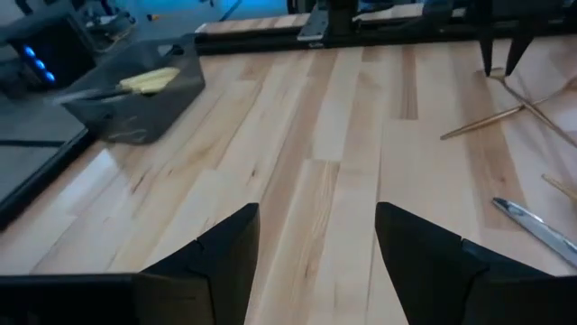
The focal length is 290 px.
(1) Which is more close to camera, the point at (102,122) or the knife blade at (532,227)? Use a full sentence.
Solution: In the comparison between the point at (102,122) and the knife blade at (532,227), the closer to the camera is the knife blade at (532,227).
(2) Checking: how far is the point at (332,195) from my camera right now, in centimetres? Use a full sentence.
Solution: The image puts the point at (332,195) at a depth of 31.2 centimetres.
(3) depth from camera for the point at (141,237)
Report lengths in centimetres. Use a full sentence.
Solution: The point at (141,237) appears at a camera distance of 31.8 centimetres.
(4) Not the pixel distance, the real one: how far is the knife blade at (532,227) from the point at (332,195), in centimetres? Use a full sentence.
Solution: As the crow flies, the knife blade at (532,227) to the point at (332,195) is 17.7 centimetres.
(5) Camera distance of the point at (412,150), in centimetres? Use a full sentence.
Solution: The image puts the point at (412,150) at a depth of 33.7 centimetres.
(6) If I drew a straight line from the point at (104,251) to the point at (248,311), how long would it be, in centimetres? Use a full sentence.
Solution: The point at (104,251) and the point at (248,311) sit about 18.4 centimetres from each other.
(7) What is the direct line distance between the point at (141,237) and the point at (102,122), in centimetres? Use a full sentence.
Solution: The Euclidean distance from the point at (141,237) to the point at (102,122) measures 20.7 centimetres.
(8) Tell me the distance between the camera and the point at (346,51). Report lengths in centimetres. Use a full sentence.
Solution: The depth at the point at (346,51) is 53.2 centimetres.
